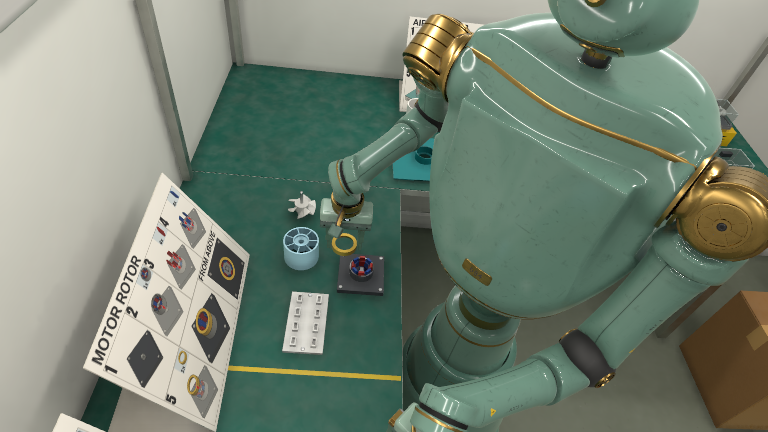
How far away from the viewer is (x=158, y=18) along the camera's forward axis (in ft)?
3.700

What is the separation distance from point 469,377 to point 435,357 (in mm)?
92

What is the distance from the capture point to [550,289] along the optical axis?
807 millimetres

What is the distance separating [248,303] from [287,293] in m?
0.090

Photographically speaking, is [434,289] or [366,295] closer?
[366,295]

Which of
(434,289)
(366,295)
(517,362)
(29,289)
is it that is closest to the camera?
(29,289)

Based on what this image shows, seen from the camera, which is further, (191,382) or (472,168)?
(191,382)

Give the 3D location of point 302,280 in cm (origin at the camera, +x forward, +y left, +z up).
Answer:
(117.9, 19.4, -15.4)

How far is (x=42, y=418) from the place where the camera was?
31.75 inches

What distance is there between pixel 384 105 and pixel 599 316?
1.135 m

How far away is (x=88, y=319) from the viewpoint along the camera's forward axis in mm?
927

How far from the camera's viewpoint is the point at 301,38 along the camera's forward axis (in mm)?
1723

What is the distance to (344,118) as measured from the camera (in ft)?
5.344

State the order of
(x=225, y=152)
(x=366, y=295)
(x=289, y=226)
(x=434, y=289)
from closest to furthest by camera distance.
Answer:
1. (x=366, y=295)
2. (x=289, y=226)
3. (x=225, y=152)
4. (x=434, y=289)

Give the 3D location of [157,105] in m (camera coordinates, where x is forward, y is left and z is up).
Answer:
(1.162, 0.533, 0.260)

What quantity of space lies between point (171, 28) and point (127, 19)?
0.236m

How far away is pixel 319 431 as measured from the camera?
3.113ft

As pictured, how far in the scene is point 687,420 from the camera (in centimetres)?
189.1

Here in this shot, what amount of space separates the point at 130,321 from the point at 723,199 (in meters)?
0.879

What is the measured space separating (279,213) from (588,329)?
82.7 cm

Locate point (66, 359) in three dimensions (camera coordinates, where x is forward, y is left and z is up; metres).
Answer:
(0.863, 0.554, -0.251)

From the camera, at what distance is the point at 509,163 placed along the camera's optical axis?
2.433 ft
